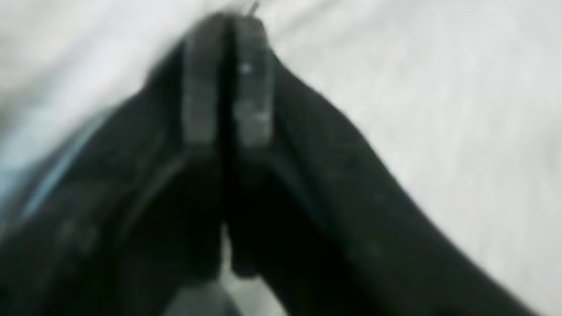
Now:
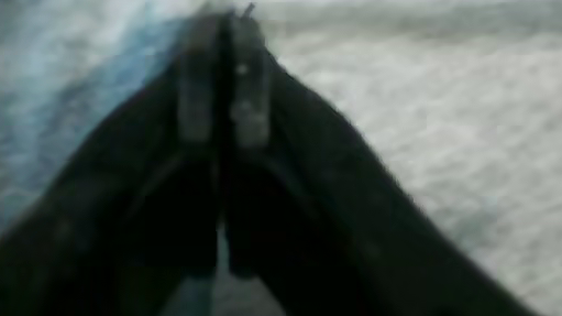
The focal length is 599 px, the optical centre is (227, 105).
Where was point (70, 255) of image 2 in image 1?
on the gripper
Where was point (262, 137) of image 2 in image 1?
on the gripper
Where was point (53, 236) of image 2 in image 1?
on the gripper
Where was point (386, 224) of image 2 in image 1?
on the gripper
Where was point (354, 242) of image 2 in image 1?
on the gripper
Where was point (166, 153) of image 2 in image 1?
on the gripper
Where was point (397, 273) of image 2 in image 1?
on the gripper
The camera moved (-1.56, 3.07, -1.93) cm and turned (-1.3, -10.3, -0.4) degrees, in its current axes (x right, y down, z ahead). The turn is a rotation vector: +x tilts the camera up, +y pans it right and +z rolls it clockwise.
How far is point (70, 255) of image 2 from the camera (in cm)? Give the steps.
Same point in image 1: it moves with the camera, so can't triangulate
Depth by eye: about 6.7 cm
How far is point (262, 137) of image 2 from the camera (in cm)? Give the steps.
Same point in image 1: it moves with the camera, so can't triangulate
Depth by eye: about 8.4 cm
